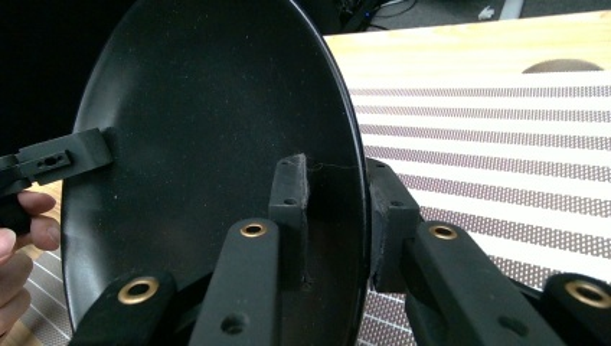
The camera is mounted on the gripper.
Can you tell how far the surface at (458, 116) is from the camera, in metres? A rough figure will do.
About 0.23 metres.
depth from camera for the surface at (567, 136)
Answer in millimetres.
About 188 millimetres.
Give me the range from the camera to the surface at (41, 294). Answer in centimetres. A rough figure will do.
About 26 centimetres.
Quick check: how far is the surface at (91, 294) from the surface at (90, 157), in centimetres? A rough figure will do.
About 8 centimetres.
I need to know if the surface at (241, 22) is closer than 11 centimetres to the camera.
No.
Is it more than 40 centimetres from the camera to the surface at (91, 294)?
No.
